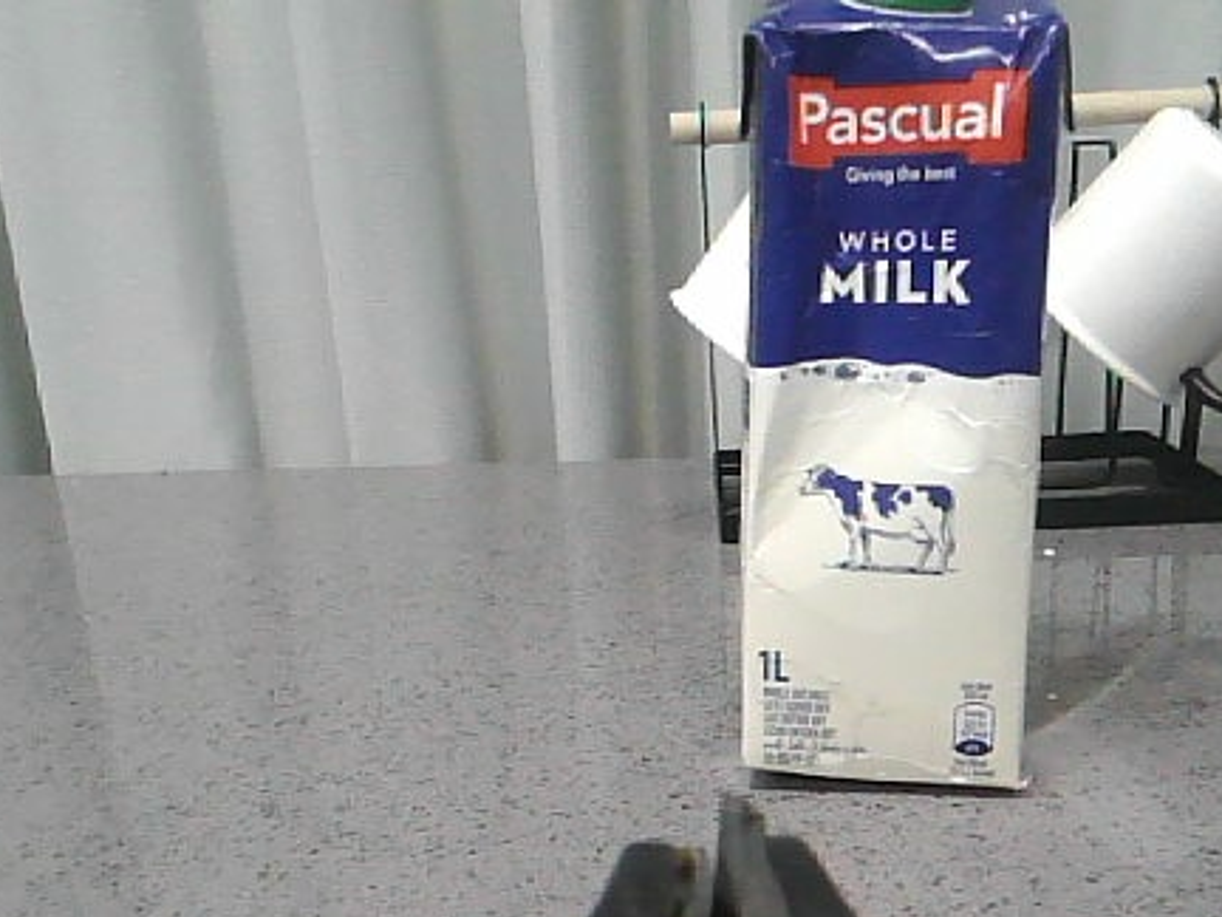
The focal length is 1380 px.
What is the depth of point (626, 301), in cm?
76.7
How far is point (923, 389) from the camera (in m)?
0.334
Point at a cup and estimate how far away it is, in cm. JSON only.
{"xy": [1186, 239], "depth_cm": 53.7}
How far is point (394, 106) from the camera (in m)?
0.729
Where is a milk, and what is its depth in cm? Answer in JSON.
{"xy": [903, 128], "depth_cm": 31.8}
